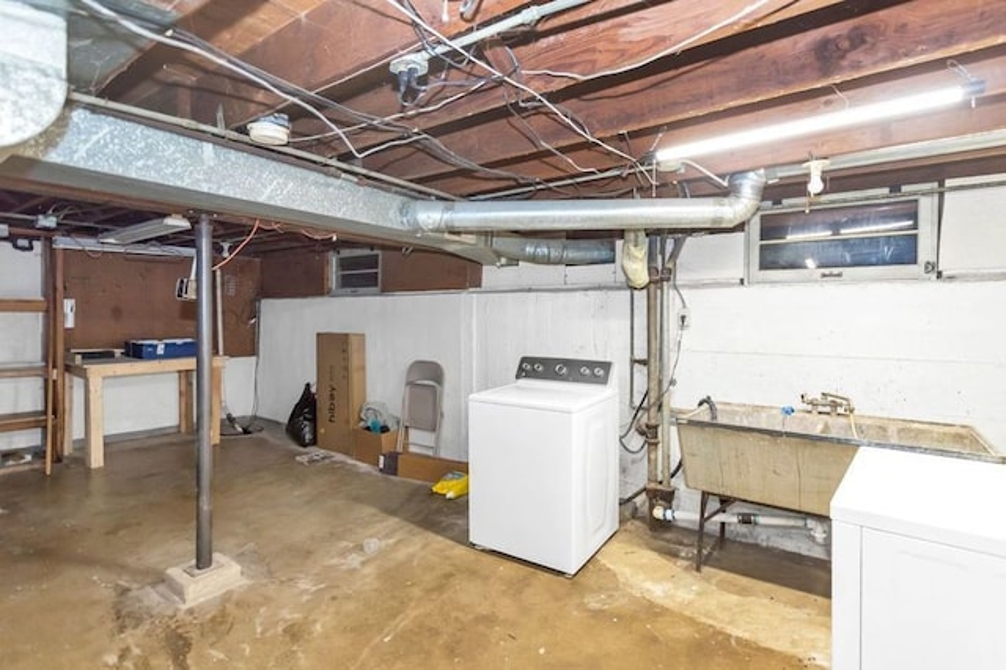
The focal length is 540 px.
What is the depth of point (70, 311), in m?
5.26
